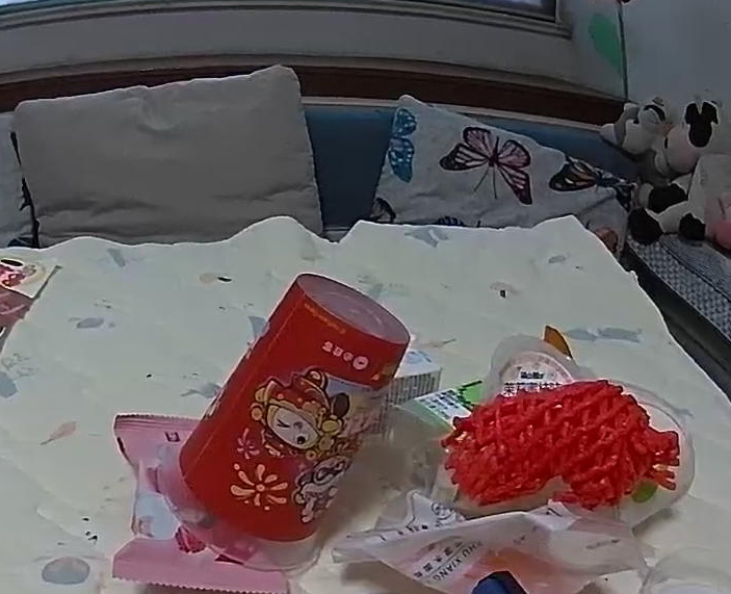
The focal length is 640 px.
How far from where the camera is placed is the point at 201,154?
1.218 meters

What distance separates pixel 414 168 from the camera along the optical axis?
1348mm

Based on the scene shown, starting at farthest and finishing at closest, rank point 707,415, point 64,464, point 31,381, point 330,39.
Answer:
point 330,39 → point 707,415 → point 31,381 → point 64,464

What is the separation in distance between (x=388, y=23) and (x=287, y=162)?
982 millimetres

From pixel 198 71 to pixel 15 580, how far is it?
1544 mm

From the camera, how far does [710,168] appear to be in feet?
4.364

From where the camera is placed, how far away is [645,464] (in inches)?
10.18

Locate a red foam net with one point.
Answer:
(565,443)

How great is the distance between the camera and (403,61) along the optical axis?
1945 mm

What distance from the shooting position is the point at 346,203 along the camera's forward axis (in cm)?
140.5

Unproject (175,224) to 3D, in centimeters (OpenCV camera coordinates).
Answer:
(-36.9, -14.9, 122.5)

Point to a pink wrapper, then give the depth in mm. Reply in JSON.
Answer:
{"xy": [164, 556], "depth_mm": 251}

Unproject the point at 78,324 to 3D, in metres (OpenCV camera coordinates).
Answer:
(-0.234, 0.019, 0.489)

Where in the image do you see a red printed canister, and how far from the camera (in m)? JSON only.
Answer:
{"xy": [294, 436], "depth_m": 0.257}

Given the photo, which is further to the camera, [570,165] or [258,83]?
[570,165]

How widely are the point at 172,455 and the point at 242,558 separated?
0.237 ft

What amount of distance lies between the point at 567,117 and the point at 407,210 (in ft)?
2.435

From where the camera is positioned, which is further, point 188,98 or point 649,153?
point 649,153

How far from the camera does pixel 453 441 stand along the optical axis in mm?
287

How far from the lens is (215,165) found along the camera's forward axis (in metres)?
1.228
